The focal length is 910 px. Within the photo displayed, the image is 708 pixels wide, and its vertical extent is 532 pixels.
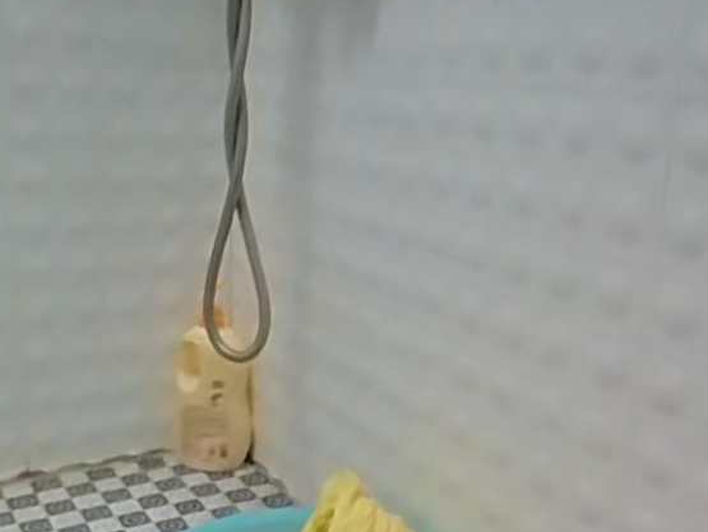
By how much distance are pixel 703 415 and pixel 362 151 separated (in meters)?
0.442

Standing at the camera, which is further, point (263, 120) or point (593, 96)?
point (263, 120)

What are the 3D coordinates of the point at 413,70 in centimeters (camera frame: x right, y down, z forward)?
(5.3, -17.2, 81.2)

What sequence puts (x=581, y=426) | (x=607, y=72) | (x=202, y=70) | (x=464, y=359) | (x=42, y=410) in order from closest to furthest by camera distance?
1. (x=607, y=72)
2. (x=581, y=426)
3. (x=464, y=359)
4. (x=202, y=70)
5. (x=42, y=410)

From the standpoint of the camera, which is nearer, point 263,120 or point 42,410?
point 263,120

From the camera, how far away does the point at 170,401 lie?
1281mm

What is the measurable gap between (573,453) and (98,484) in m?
0.710

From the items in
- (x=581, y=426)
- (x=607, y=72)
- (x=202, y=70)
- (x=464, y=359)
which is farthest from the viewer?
(x=202, y=70)

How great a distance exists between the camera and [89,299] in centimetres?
115.0

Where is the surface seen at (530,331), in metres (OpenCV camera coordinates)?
(0.148, 0.055, 0.757)

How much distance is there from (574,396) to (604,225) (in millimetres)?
144

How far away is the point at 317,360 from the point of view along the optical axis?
1.069m

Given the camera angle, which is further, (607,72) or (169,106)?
(169,106)

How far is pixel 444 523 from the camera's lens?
891mm

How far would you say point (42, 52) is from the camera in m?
0.999

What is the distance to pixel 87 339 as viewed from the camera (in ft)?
3.839

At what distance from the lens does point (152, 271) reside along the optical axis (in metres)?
1.176

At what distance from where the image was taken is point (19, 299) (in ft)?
3.611

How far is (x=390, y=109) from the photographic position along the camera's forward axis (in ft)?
2.818

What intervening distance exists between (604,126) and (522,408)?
0.261 metres

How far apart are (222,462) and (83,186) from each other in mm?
407

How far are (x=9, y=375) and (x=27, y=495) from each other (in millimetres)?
164

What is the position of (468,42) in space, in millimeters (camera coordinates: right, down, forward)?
(94, -181, 746)
